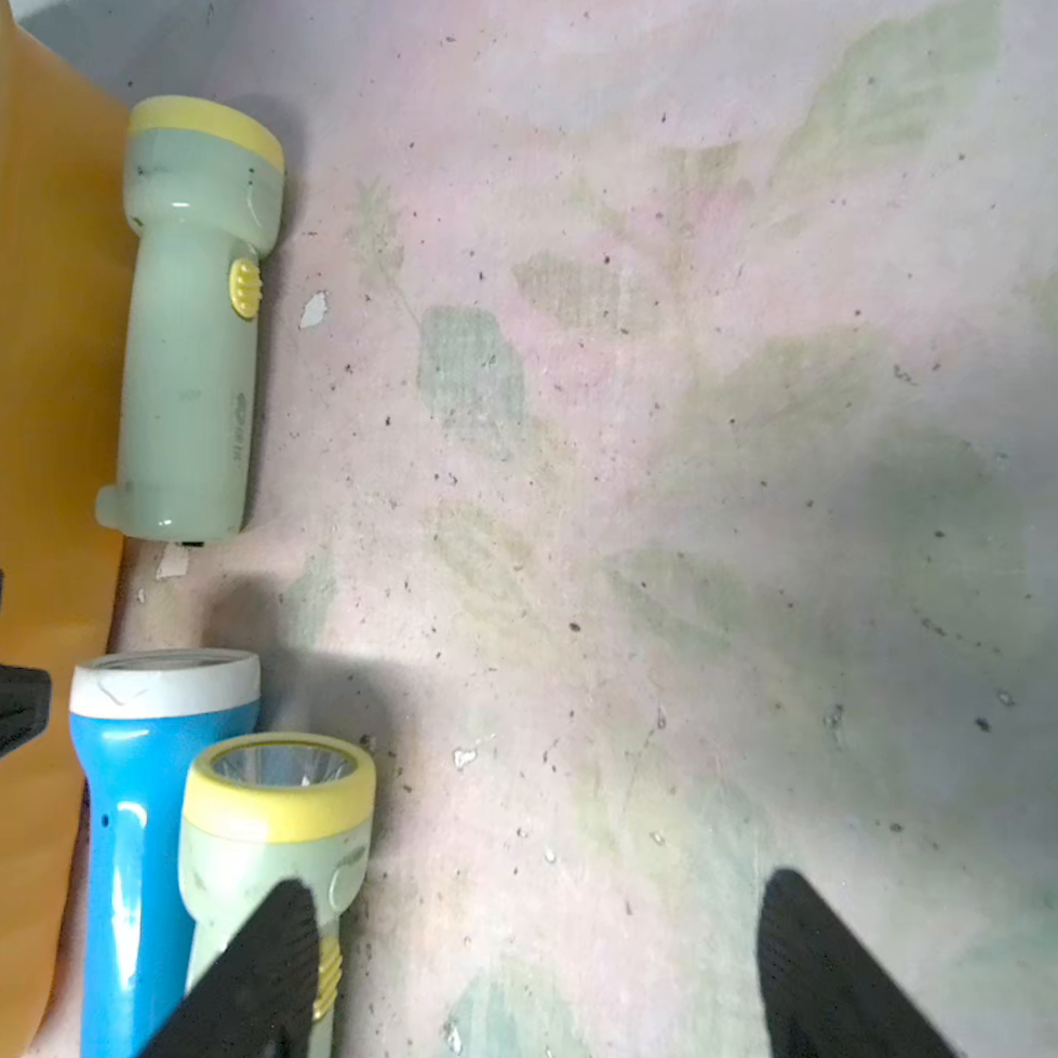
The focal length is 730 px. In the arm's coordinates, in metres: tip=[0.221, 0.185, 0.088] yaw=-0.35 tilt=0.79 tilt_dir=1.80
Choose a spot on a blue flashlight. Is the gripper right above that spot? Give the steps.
Blue flashlight: at (158, 705)
Going straight down, the gripper lands at: (693, 790)
Error right in the image ≈ -0.125 m
Error up in the image ≈ 0.014 m
Image right, in the arm's axes = (cos(yaw), sin(yaw)) = (cos(-0.35), sin(-0.35)) = (0.939, -0.343)
Image up, in the arm's axes = (-sin(yaw), cos(yaw)) = (0.343, 0.939)
Move = error right × image right + error up × image up = -0.125 × (0.939, -0.343) + 0.014 × (0.343, 0.939) = (-0.113, 0.056) m
Target = tip + move = (0.221, 0.185) + (-0.113, 0.056) = (0.108, 0.241) m
Distance to move = √((-0.113)² + 0.056²) = 0.126 m
Lined up (within 0.02 m)? 0.126 ≥ 0.02, so no
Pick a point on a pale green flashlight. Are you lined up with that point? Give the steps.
Pale green flashlight: at (281, 795)
Going straight down, the gripper lands at: (693, 790)
Error right in the image ≈ -0.083 m
Error up in the image ≈ -0.003 m
Image right, in the arm's axes = (cos(yaw), sin(yaw)) = (cos(-0.35), sin(-0.35)) = (0.939, -0.343)
Image up, in the arm's axes = (-sin(yaw), cos(yaw)) = (0.343, 0.939)
Move = error right × image right + error up × image up = -0.083 × (0.939, -0.343) + (-0.003) × (0.343, 0.939) = (-0.079, 0.026) m
Target = tip + move = (0.221, 0.185) + (-0.079, 0.026) = (0.142, 0.211) m
Distance to move = √((-0.079)² + 0.026²) = 0.083 m
Lined up (within 0.02 m)? 0.083 ≥ 0.02, so no
